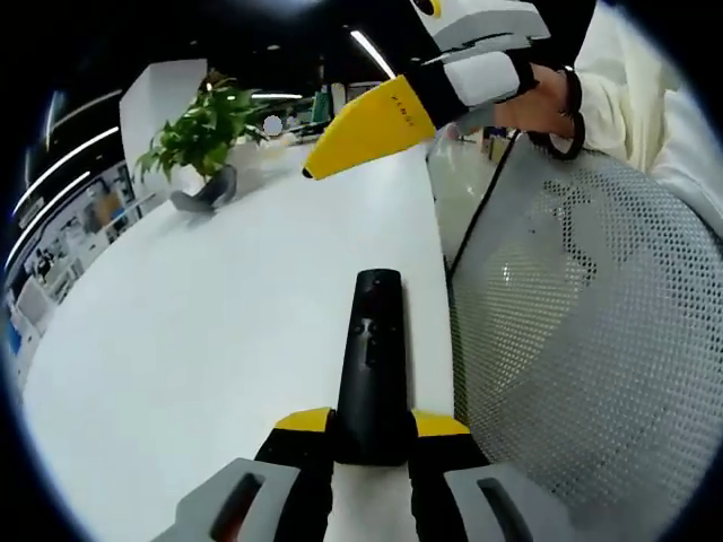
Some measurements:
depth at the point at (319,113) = 1.189 m
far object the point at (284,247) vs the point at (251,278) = the point at (284,247)
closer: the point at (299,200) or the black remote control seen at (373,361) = the black remote control seen at (373,361)
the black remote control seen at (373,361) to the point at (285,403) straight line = 0.066 m
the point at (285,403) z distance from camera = 0.130 m
